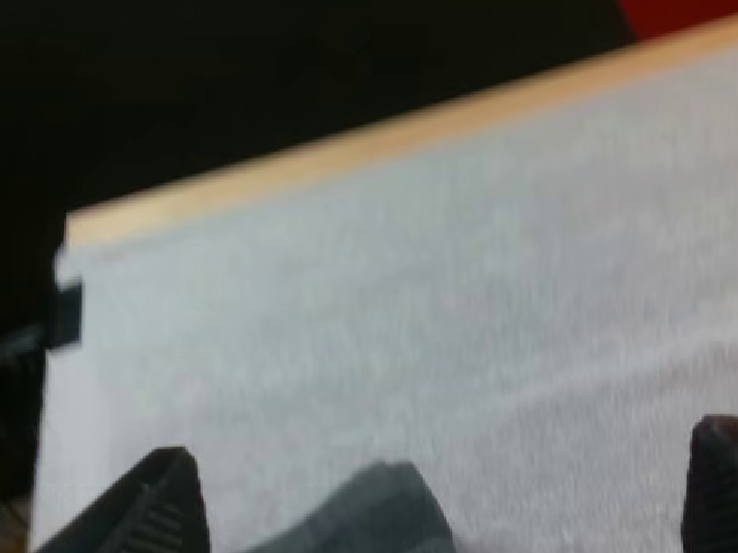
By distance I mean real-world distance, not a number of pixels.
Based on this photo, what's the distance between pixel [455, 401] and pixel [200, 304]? About 21.9 centimetres, straight-line.
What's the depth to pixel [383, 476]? Approximately 47.1 centimetres.
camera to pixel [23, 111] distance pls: The camera is 104.9 centimetres from pixel [23, 111].
